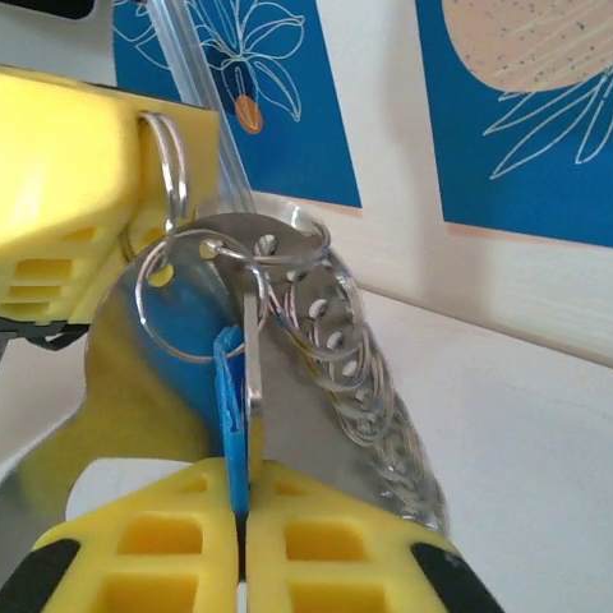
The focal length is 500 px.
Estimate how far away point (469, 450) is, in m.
0.482
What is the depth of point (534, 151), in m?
0.457
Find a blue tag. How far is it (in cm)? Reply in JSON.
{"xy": [233, 447], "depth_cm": 7.4}
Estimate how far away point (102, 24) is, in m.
0.156
